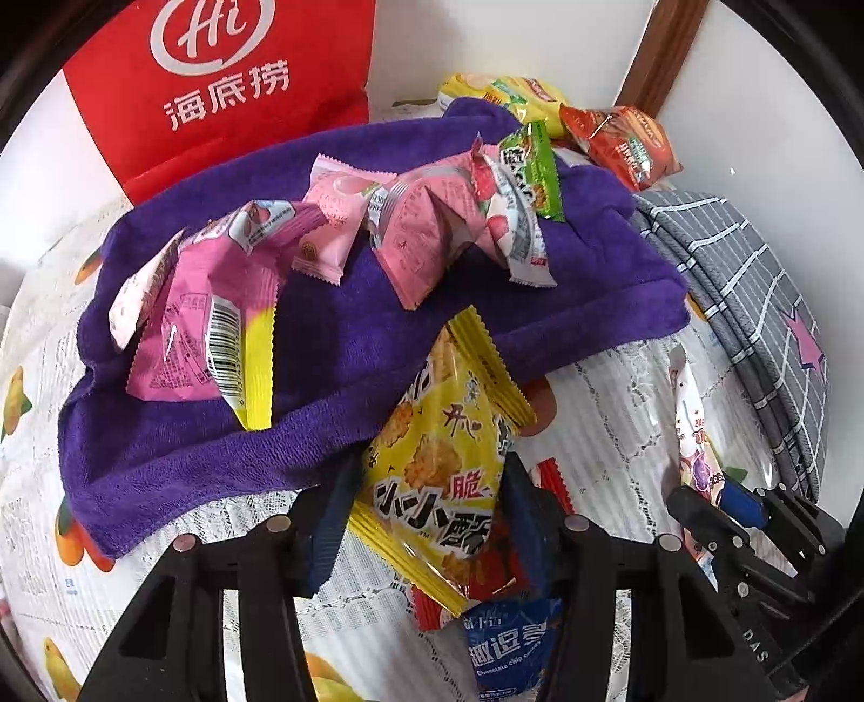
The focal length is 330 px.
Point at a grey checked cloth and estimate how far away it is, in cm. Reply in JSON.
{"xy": [679, 230], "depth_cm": 18.7}
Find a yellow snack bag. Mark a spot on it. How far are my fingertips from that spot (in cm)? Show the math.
Where the fingertips would meet: at (425, 462), depth ≈ 13.1 cm
Yellow snack bag: at (424, 505), depth ≈ 8.7 cm
Ahead = object depth − fingertip depth = 8.7 − 13.1 = -4.4 cm
Right of the fingertips ≈ 0.0 cm
Down from the fingertips ≈ 0.1 cm
Distance = √(ahead² + right² + down²) = √((-4.4)² + 0.0² + 0.1²) = 4.4 cm
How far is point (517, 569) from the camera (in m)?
0.10
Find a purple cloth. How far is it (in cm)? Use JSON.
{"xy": [325, 352], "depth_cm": 14.8}
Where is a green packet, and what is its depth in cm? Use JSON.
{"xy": [526, 152], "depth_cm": 16.8}
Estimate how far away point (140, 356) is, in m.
0.13
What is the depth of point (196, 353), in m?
0.10
